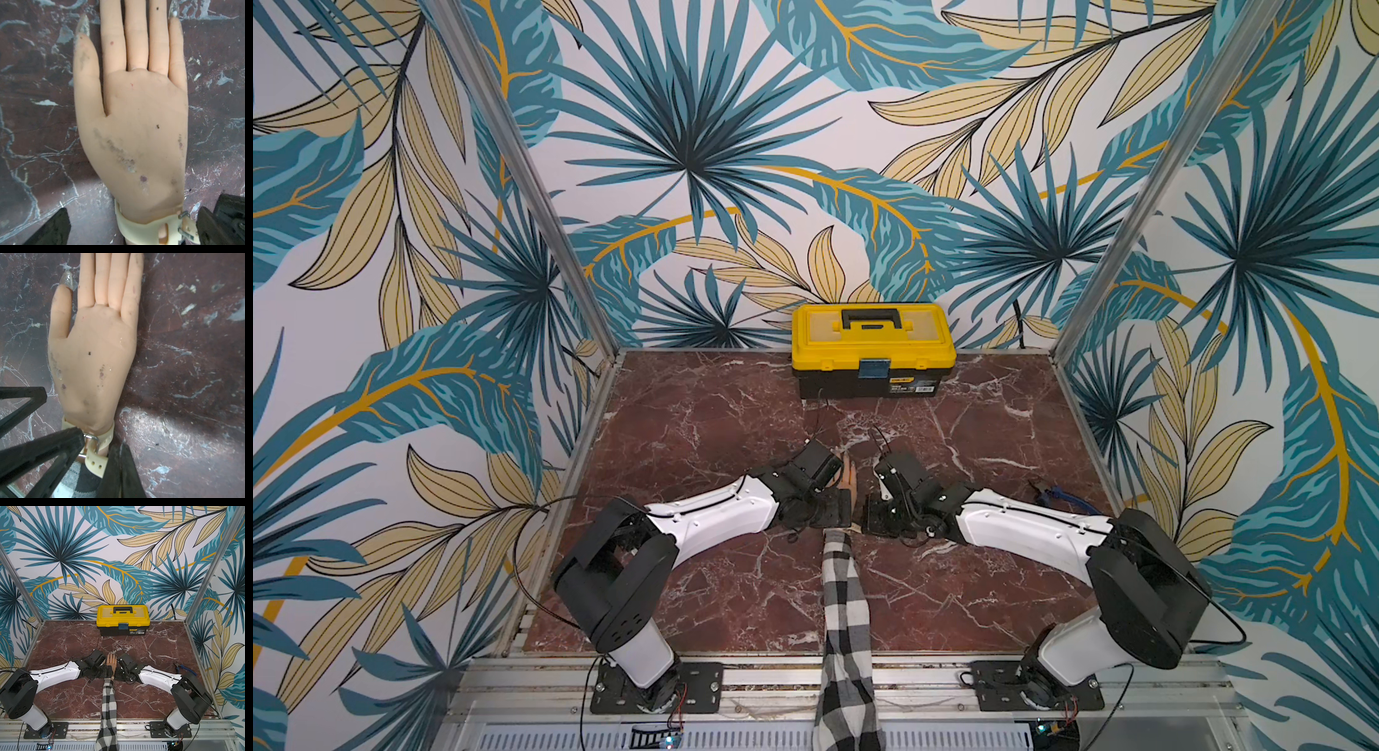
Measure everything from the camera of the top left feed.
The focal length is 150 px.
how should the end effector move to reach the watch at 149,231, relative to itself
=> Right 1.2 centimeters / down 1.5 centimeters / back 0.2 centimeters.
